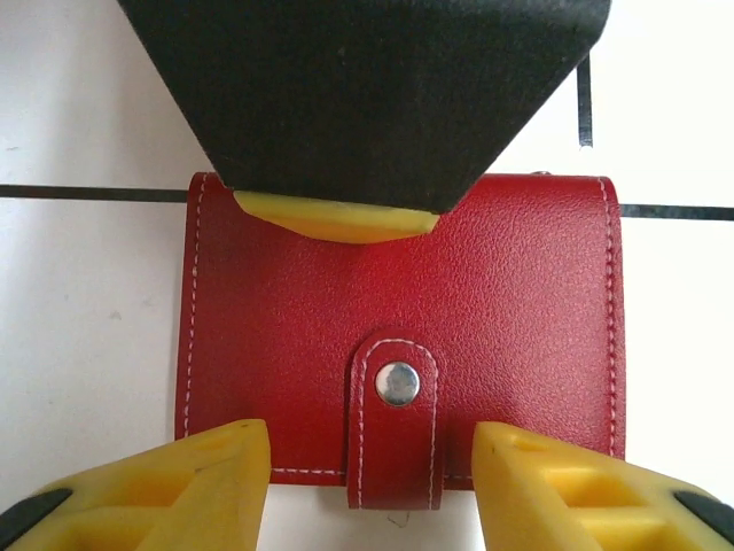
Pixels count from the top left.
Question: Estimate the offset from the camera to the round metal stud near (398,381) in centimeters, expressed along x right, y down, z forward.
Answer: (0.8, 2.4, 10.5)

